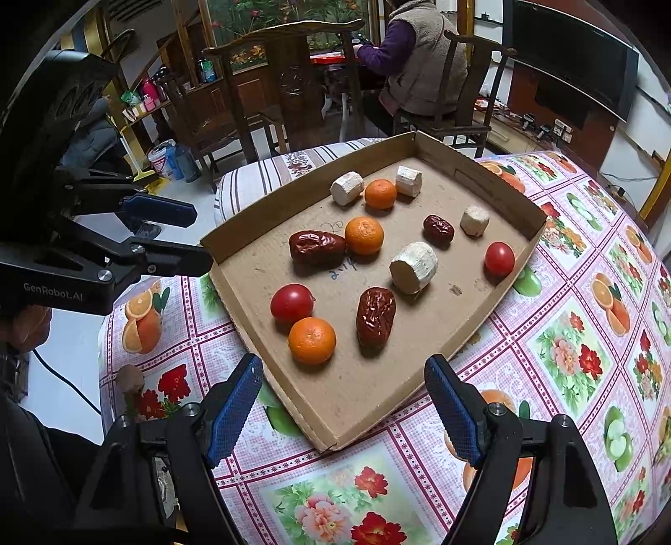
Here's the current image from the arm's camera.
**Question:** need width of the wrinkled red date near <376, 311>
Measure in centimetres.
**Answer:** 2.7 centimetres

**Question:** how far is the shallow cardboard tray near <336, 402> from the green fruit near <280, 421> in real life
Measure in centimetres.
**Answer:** 4.4 centimetres

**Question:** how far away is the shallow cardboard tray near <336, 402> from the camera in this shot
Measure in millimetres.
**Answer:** 172 millimetres

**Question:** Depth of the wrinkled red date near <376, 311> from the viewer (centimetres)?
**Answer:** 17.8 centimetres

